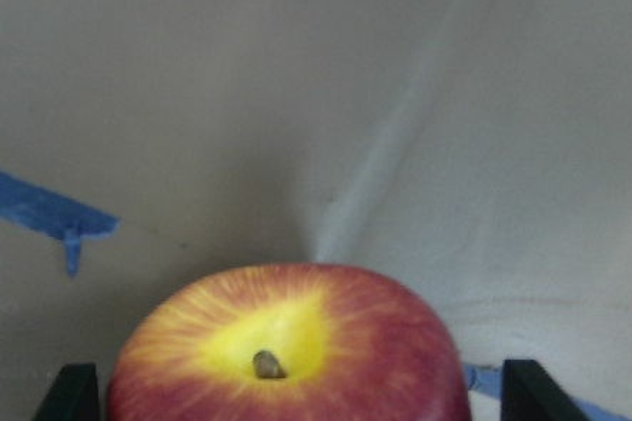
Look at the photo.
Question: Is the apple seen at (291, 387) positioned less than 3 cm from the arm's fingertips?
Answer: no

